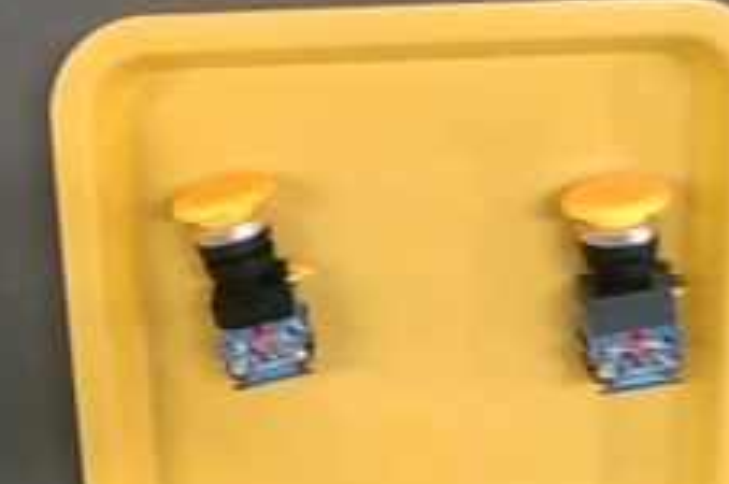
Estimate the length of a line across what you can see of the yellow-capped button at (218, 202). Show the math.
True size ≈ 3.8 cm
Opposite edges: (176, 216), (271, 185)
Size in pixels = √((271 - 176)² + (216 - 185)²) = 100 px
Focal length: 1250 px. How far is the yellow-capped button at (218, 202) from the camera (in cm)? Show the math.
Depth = focal length × true size / size in pixels = 1250 × 3.8 / 100 = 47.5 cm
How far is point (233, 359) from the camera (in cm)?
48.8
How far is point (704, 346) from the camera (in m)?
0.491
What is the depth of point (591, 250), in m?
0.471
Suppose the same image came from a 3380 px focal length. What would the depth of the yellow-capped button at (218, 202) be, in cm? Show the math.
Depth = focal length × true size / size in pixels = 3380 × 3.8 / 100 = 128.4 cm
